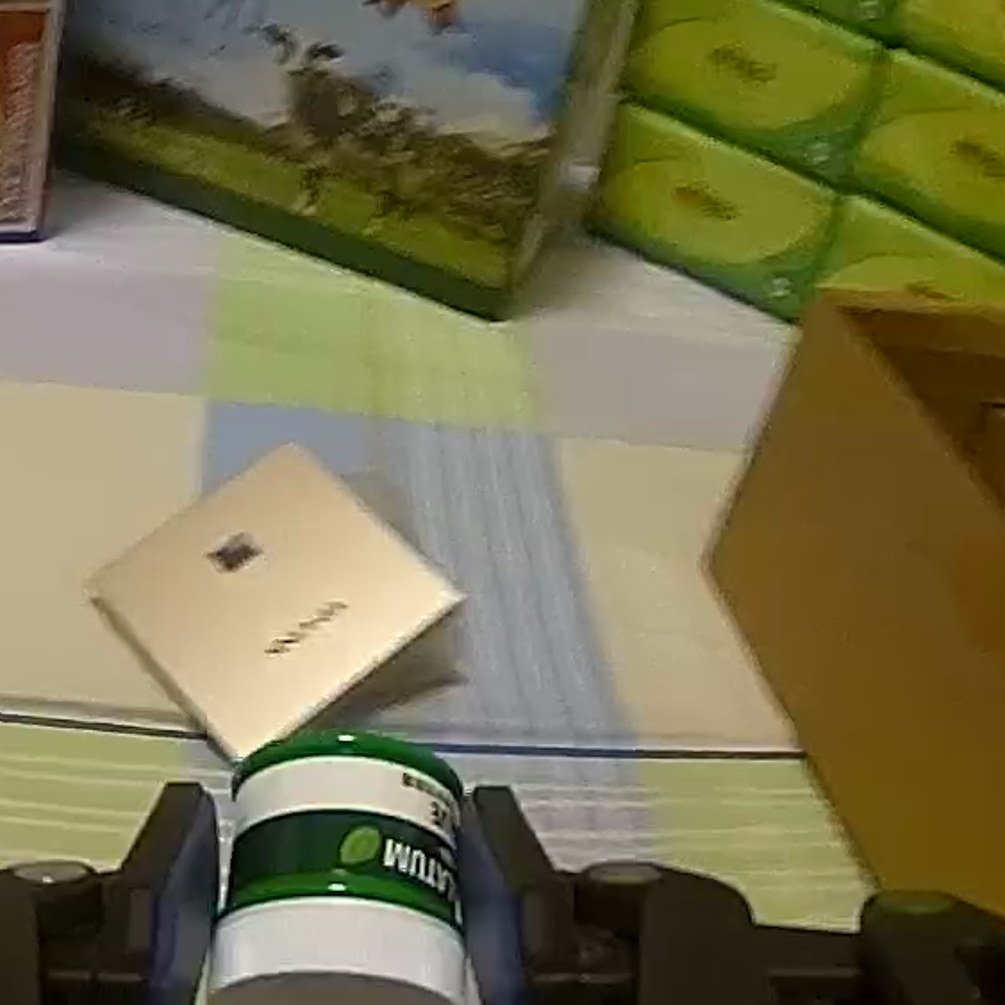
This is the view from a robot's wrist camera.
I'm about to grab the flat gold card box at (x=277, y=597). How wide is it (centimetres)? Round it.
9
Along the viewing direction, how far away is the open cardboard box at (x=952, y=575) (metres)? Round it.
0.36
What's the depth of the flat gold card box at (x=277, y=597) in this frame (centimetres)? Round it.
41
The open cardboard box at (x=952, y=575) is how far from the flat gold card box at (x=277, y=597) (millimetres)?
205
